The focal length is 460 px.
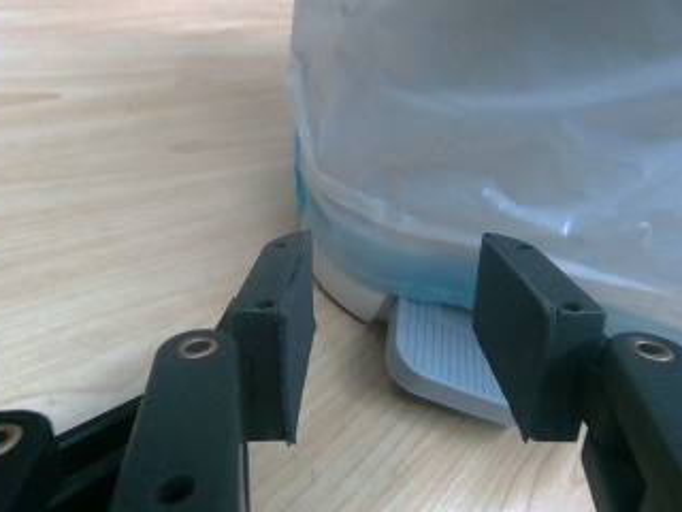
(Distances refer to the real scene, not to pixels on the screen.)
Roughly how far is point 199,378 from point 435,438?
0.422ft

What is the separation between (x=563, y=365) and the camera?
75mm

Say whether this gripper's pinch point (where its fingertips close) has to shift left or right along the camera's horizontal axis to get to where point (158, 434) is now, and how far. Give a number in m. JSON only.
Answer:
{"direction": "left", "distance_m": 0.035}

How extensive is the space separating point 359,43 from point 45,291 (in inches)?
5.26

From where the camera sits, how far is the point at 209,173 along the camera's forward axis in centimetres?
22.9

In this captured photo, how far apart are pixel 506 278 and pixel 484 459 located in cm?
10.9

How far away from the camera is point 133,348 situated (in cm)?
15.8

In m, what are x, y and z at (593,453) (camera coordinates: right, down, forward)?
(0.039, 0.030, 0.070)

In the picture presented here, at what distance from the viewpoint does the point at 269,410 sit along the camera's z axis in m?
0.081

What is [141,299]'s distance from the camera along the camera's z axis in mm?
172

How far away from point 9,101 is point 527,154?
0.233 m

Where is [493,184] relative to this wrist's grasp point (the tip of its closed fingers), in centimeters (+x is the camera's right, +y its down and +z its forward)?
(2.8, -2.7, 1.0)

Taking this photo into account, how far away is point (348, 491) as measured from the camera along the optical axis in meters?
0.148

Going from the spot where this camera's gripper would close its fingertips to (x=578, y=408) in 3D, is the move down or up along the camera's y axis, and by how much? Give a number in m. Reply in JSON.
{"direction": "down", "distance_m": 0.018}

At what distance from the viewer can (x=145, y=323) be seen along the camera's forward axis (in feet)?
0.545

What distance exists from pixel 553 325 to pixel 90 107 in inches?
9.57

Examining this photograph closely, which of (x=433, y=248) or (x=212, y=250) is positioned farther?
(x=212, y=250)

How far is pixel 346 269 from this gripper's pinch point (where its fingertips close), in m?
0.066

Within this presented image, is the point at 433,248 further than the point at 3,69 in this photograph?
No

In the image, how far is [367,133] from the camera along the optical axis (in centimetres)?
13.6

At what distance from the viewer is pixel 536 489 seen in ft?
0.552

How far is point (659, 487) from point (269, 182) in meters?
0.211

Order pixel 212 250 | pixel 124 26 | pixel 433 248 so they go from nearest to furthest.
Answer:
pixel 433 248 < pixel 212 250 < pixel 124 26

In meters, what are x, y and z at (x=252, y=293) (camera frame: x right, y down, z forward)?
(-0.016, 0.007, 0.083)

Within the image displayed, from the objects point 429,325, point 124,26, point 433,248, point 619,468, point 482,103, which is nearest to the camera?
point 619,468

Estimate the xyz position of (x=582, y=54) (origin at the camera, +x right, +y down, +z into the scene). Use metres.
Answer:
(0.053, -0.044, 0.099)

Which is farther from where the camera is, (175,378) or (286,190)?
(286,190)
